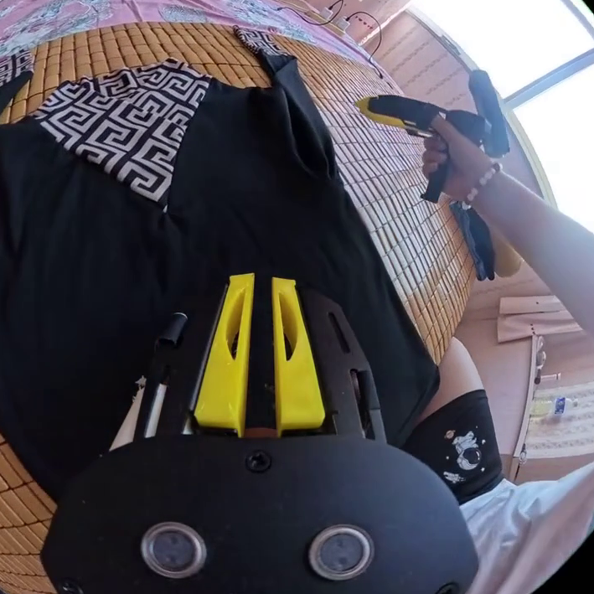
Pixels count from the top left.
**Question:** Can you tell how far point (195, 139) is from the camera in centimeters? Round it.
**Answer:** approx. 19 cm

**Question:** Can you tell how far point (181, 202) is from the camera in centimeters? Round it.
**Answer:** approx. 18 cm

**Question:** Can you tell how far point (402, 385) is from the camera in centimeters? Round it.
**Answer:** approx. 29 cm

